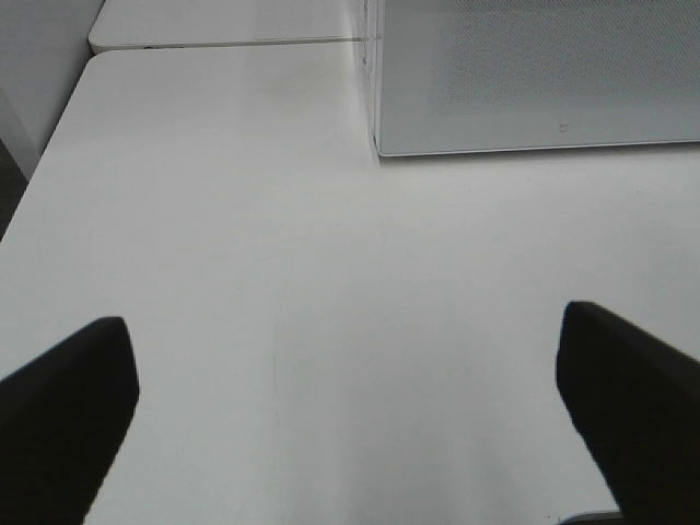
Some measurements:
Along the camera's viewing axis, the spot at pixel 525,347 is 408 mm out.
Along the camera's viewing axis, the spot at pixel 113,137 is 591 mm out.
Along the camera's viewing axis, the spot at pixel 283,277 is 458 mm out.
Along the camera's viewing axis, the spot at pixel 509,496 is 340 mm out.
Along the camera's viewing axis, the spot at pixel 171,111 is 619 mm out.
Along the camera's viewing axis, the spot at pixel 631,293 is 438 mm out.
